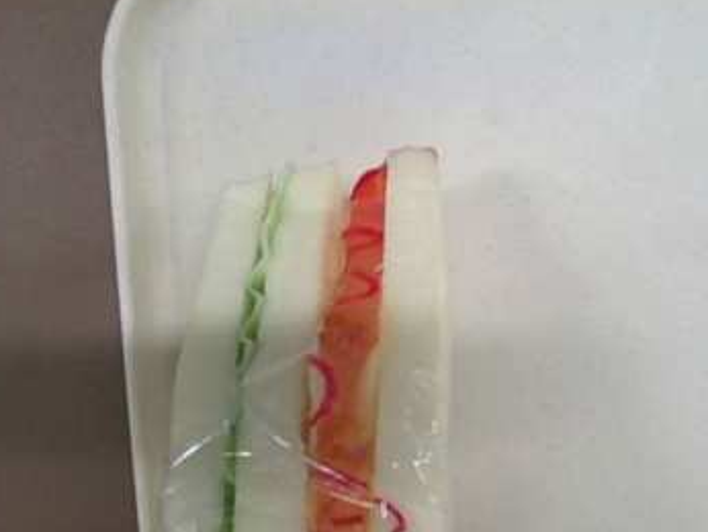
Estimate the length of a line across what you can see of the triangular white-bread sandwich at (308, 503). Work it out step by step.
Physical span ≈ 5.5 cm
Edge pixels: (166, 503), (447, 503)
Span in pixels = 447 - 166 = 281 px
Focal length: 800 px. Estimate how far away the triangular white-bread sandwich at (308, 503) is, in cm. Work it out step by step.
Distance from the camera = focal length × physical span / span in pixels = 800 × 5.5 / 281 = 15.7 cm
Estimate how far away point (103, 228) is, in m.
0.21
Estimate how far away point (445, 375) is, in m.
0.16
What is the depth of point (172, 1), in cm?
19.9
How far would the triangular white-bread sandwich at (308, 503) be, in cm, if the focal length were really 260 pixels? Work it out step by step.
Distance from the camera = focal length × physical span / span in pixels = 260 × 5.5 / 281 = 5.1 cm
